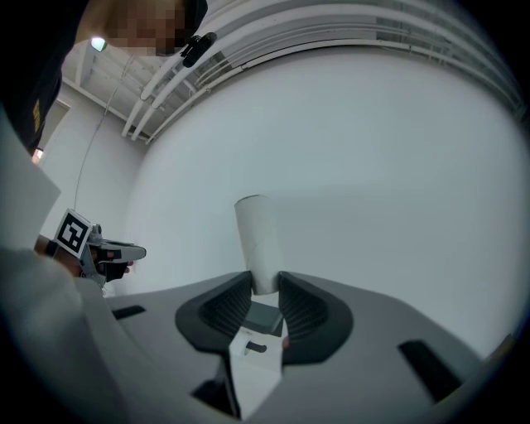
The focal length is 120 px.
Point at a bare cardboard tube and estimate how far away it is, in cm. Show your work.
Location: (258, 240)
Opposite edges: (251, 195), (270, 293)
Size in pixels = sqrt((270 - 251)**2 + (293 - 195)**2) = 100 px
Real size ~ 7.8 cm
Distance from the camera = focal length * real size / size in pixels = 120 * 7.8 / 100 = 9.4 cm
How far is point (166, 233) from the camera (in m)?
0.53
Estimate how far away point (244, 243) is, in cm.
9.6
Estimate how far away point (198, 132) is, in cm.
66.0
